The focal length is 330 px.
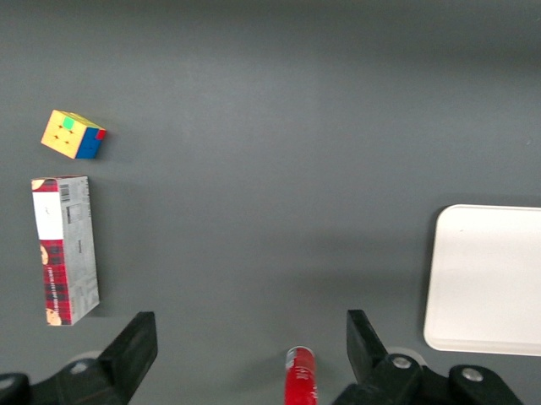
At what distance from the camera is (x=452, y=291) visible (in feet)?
1.91

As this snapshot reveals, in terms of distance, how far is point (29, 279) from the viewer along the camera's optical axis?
1.984 ft

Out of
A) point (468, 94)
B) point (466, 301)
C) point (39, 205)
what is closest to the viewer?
point (39, 205)

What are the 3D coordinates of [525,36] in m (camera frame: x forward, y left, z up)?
(0.519, -0.400, 0.270)

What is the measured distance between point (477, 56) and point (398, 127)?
0.537 ft

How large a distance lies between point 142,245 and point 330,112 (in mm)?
403

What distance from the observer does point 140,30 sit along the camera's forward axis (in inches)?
21.00

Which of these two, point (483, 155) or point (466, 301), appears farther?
point (466, 301)

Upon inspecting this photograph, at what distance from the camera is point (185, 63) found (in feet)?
1.77

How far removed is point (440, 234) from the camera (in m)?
0.57

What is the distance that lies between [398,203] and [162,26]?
0.49 m

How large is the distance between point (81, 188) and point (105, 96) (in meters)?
0.16

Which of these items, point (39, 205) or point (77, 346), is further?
point (77, 346)

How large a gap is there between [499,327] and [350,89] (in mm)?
505

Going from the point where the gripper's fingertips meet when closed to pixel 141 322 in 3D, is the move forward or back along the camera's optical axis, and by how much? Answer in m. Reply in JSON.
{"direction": "back", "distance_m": 0.028}

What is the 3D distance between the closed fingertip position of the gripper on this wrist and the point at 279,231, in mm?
415

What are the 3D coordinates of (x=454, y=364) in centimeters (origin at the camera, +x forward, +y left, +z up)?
(60.6, -33.8, -29.4)

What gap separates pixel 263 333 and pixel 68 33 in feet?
2.02

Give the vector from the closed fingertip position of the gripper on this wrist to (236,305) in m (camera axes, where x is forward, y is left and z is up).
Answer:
(0.437, 0.055, -0.129)

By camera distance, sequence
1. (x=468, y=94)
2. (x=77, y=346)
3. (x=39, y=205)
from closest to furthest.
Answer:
(x=39, y=205) → (x=468, y=94) → (x=77, y=346)

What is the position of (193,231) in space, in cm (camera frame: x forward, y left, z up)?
(58.1, 14.0, -4.4)

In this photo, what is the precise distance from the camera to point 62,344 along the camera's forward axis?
62.3 centimetres

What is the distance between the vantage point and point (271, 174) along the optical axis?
562 mm

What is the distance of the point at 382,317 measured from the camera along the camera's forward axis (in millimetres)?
596

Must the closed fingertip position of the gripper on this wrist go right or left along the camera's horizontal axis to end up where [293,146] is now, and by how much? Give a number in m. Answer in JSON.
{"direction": "right", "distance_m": 0.047}

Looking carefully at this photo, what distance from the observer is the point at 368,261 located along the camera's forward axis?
0.58 meters
